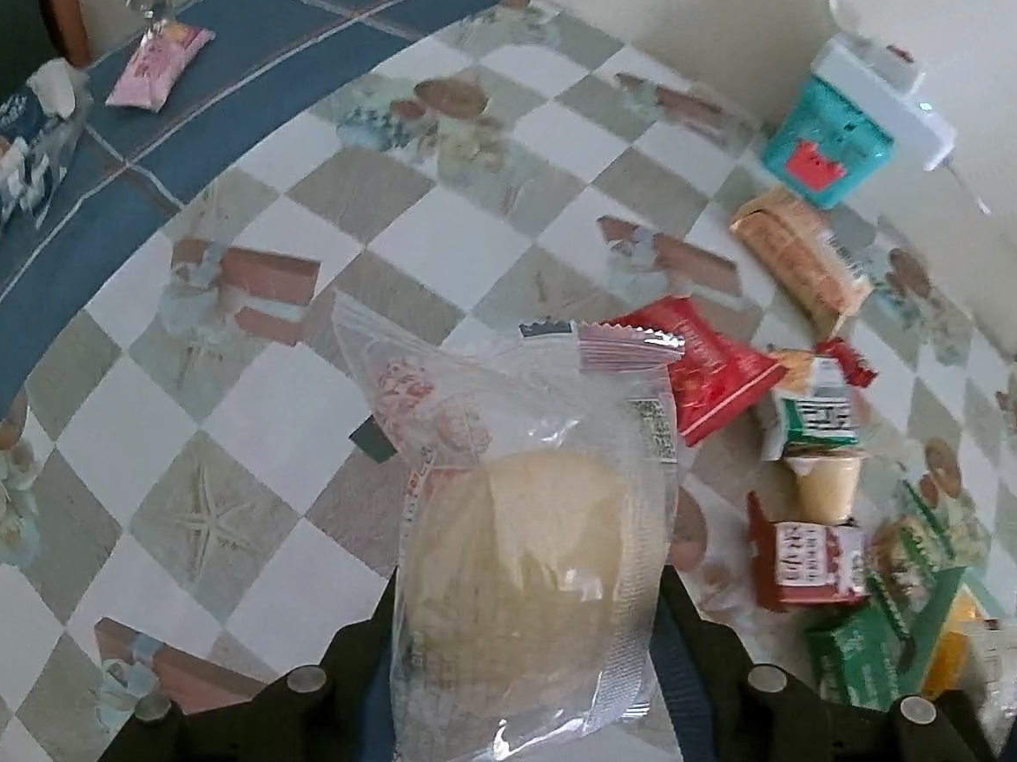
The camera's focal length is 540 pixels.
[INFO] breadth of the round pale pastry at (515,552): 43 mm.
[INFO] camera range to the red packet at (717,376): 222 mm.
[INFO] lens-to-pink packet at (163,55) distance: 236 mm.
